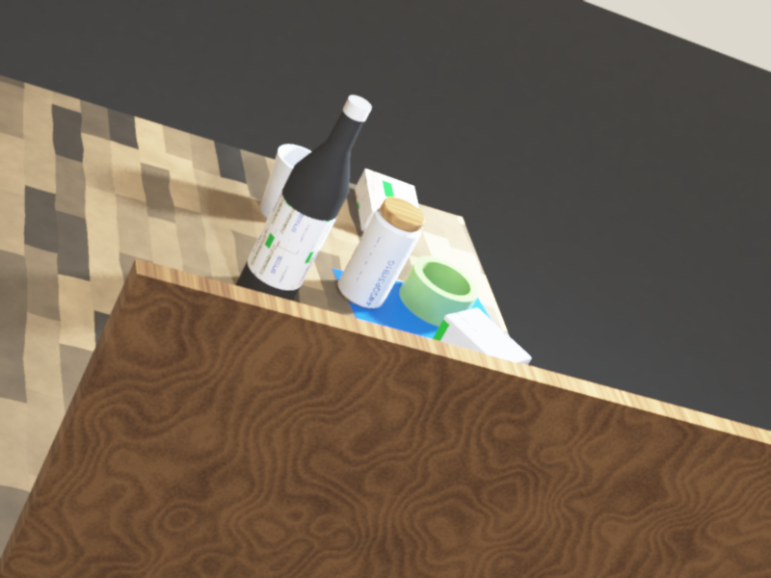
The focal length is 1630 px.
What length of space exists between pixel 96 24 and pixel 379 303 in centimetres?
279.9

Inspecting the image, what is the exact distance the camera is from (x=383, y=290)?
2173mm

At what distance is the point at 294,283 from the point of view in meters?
2.06

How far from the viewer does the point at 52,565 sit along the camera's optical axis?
1.36 metres

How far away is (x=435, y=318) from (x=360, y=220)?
0.23 m

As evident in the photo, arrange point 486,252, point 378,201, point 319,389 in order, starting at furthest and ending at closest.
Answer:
point 486,252 > point 378,201 > point 319,389

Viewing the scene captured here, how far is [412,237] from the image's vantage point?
2133 millimetres

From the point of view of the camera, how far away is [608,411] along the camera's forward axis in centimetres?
136.9

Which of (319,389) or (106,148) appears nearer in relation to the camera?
(319,389)

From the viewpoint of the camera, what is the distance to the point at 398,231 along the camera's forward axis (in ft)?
6.96

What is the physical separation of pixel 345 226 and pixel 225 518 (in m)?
1.03

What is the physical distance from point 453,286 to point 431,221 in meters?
0.22

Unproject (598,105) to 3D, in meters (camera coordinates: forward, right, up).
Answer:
(6.068, 0.792, 0.684)

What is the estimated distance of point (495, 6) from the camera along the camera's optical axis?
21.227 ft

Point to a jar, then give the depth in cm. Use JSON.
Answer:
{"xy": [382, 252], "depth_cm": 213.7}

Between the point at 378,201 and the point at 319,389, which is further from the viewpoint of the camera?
the point at 378,201

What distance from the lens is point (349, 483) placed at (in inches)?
53.67

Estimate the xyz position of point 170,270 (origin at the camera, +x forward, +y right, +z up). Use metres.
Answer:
(1.224, -0.162, 0.014)
